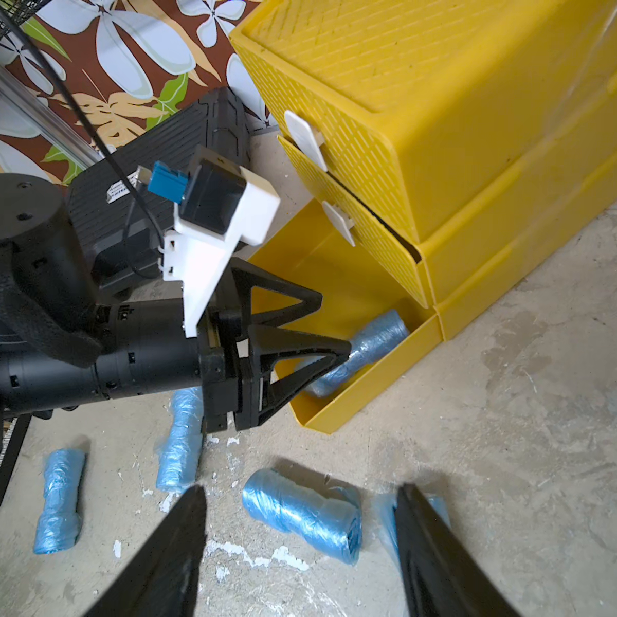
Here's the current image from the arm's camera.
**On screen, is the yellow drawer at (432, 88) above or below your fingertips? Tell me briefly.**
In the image, the yellow drawer at (432, 88) is above the fingertips.

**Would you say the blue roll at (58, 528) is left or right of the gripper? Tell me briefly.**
Confirmed: left.

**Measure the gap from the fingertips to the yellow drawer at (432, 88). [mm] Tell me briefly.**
Around 148 mm, I'd say.

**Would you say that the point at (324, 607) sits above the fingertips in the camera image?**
No.

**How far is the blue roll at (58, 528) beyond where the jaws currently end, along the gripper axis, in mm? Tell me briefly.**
Close to 184 mm.

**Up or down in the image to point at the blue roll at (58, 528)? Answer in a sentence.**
Camera frame says down.

